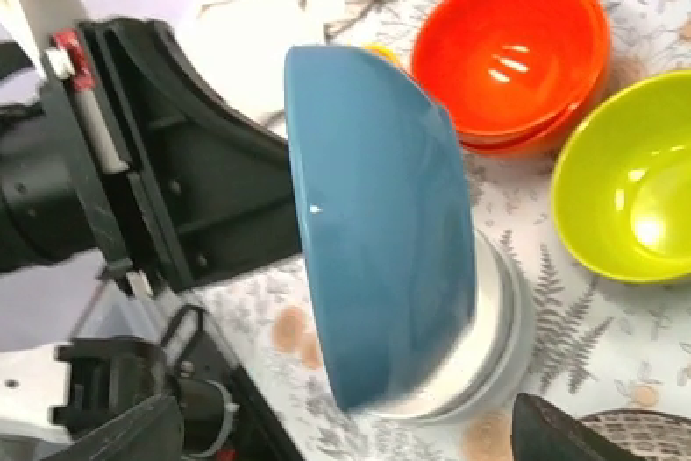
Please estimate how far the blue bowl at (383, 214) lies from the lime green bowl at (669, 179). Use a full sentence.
The 3D distance between the blue bowl at (383, 214) and the lime green bowl at (669, 179) comes to 27.7cm.
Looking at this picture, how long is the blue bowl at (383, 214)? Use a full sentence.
The object referred to as the blue bowl at (383, 214) is roughly 9.4cm long.
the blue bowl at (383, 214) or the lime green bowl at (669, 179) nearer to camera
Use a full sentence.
Between the blue bowl at (383, 214) and the lime green bowl at (669, 179), the one that comes first in depth is the blue bowl.
